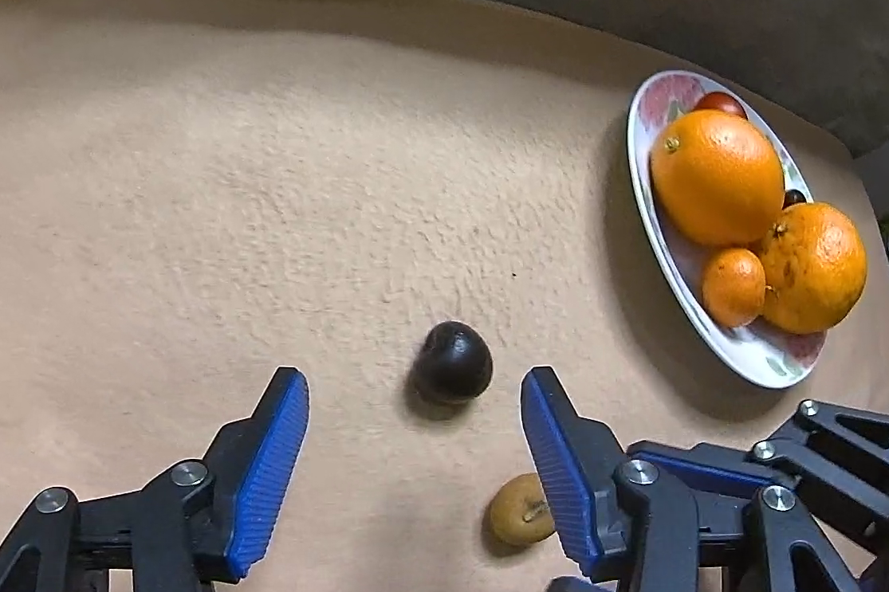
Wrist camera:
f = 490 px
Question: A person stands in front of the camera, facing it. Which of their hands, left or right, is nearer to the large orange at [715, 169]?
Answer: left

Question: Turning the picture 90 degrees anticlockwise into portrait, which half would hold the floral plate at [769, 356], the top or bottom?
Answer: top

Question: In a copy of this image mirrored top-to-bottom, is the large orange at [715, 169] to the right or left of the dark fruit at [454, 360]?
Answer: right

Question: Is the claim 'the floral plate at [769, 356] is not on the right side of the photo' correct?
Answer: no

